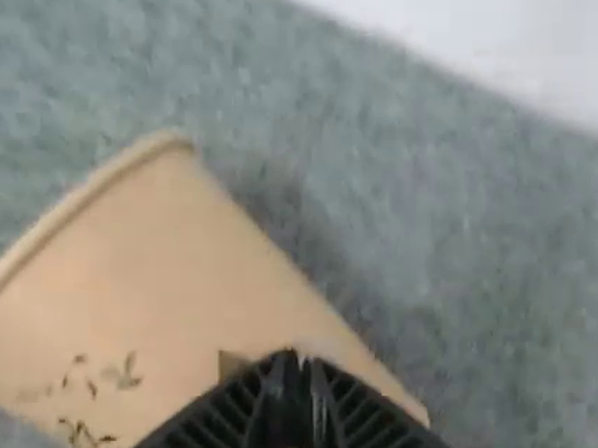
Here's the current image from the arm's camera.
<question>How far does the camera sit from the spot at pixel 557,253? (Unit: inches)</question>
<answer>7.7 inches</answer>
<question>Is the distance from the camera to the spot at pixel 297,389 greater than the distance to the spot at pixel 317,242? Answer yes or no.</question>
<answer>no</answer>
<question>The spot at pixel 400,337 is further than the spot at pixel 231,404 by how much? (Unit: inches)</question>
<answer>2.8 inches</answer>
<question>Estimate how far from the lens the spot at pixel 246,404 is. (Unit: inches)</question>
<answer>4.5 inches</answer>
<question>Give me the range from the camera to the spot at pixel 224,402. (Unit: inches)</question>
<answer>4.4 inches</answer>
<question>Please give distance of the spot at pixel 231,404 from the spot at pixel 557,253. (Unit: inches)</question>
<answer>5.1 inches</answer>
